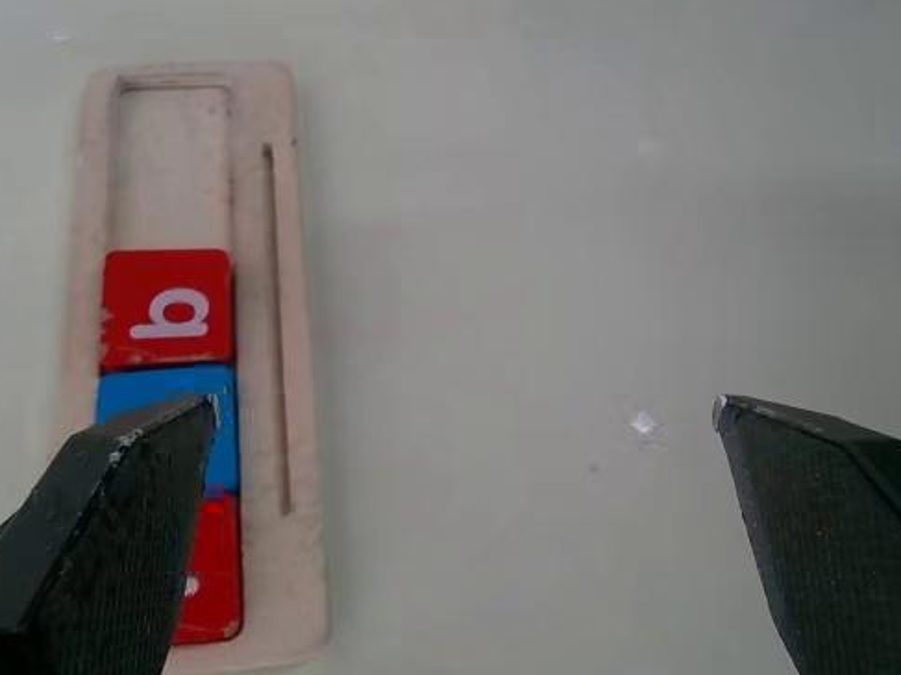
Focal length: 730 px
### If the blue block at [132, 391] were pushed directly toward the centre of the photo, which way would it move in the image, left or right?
right

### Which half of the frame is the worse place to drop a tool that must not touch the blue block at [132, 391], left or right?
left

